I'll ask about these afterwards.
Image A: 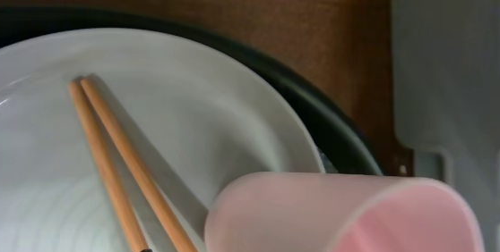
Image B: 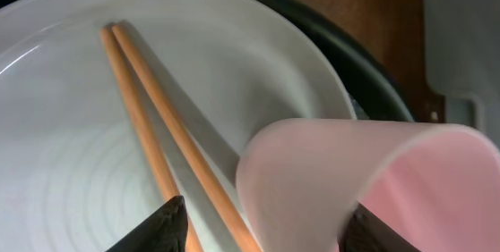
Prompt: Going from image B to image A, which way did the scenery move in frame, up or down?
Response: Down.

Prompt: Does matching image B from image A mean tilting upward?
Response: No.

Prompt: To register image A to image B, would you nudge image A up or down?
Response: Up.

